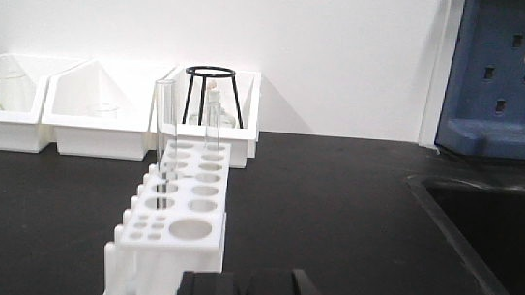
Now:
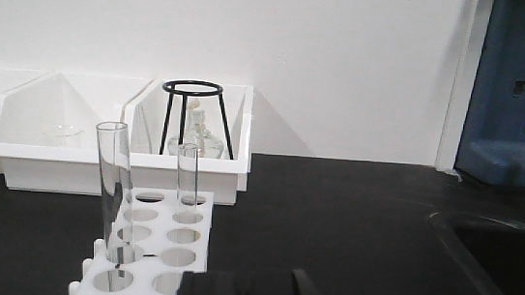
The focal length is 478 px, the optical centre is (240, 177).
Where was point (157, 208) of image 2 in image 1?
[190, 151]
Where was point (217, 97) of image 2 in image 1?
[230, 79]
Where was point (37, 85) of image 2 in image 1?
[80, 70]
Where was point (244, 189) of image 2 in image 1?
[253, 156]
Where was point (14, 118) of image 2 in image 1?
[64, 96]
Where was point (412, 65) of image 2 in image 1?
[397, 54]
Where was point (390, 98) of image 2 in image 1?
[378, 82]
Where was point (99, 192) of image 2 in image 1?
[133, 157]
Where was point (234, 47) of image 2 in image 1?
[245, 39]
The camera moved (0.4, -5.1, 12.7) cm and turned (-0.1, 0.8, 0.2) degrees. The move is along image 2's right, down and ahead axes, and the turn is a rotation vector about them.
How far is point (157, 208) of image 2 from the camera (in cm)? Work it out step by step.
Same point in image 1: (190, 151)
Lens distortion: small
Without the rotation = (190, 151) rotated by (0.1, -0.8, -0.2) degrees = (183, 150)
Disparity in y = 150 - 208 = -58 px
Pixels from centre = 150 - 177 = -27 px
Depth = (focal length · move down - pixels from centre · move ahead) / disparity = (478 · (-5.1) - (-27) · 12.7) / (-58) = (-2437.8 - (-342.9)) / (-58) = -2094.9 / (-58) = 36.1 cm
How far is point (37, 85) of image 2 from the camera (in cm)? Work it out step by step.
Same point in image 1: (80, 70)
Lens distortion: small
Without the rotation = (80, 70) rotated by (0.1, -0.8, -0.2) degrees = (72, 69)
Disparity in x = 72 - 37 = 35 px
Pixels from centre = 72 - 240 = -168 px
Depth = (focal length · move right - pixels from centre · move ahead) / disparity = (478 · 0.4 - (-168) · 12.7) / 35 = (191.2 - (-2133.6)) / 35 = 2324.8 / 35 = 66.4 cm
